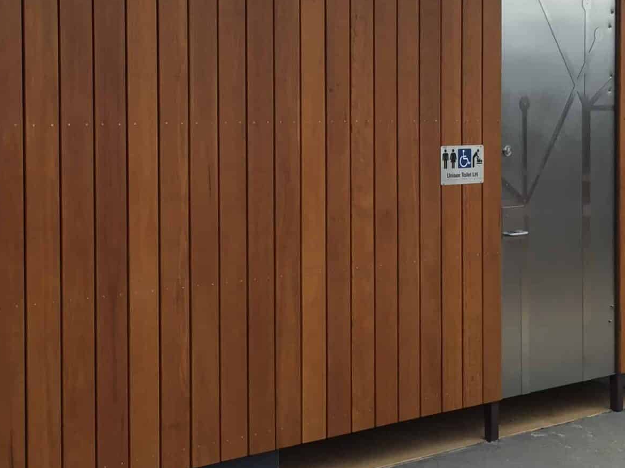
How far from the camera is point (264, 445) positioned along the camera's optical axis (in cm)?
468

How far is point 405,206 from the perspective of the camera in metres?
5.15

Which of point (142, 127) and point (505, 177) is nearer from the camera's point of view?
point (142, 127)

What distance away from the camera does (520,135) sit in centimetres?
566

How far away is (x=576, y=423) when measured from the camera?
6.05 metres

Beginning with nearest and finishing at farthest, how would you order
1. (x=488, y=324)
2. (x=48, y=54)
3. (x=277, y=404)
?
1. (x=48, y=54)
2. (x=277, y=404)
3. (x=488, y=324)

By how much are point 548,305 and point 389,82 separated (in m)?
1.66

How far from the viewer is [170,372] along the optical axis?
4361 mm

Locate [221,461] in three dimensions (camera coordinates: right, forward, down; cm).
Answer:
(-39, 456, 96)

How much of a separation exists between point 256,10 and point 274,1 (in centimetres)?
10

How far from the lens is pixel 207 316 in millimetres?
4455

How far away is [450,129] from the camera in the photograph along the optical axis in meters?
5.30

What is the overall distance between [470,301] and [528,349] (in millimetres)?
548

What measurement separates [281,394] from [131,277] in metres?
0.94

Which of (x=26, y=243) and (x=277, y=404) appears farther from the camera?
(x=277, y=404)

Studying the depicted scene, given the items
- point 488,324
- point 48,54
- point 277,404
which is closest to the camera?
point 48,54

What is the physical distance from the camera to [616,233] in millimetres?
6169

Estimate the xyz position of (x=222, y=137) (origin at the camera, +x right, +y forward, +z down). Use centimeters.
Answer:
(-38, 445, -41)

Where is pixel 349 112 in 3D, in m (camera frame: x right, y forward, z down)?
(0.17, 4.88, -0.56)

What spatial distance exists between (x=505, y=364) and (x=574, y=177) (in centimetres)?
110

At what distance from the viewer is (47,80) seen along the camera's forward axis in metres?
3.92

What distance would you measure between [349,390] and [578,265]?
172 cm

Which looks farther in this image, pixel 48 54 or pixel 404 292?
pixel 404 292
